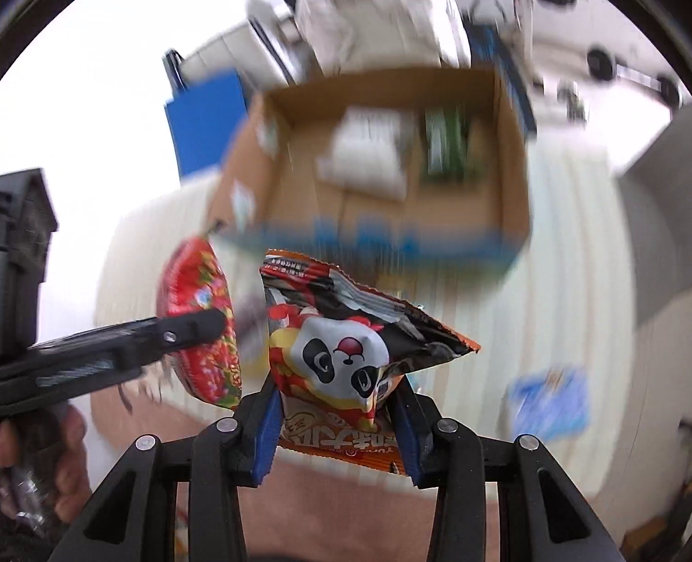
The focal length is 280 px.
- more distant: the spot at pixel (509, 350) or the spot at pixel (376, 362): The spot at pixel (509, 350).
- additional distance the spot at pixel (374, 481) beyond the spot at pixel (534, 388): 3.8 centimetres.
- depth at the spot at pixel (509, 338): 27.3 centimetres.
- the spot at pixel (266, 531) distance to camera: 30.6 centimetres.
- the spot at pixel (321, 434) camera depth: 9.6 centimetres.
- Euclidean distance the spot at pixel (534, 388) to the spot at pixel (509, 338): 6.6 centimetres.
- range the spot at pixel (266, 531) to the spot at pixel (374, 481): 23.1 centimetres.
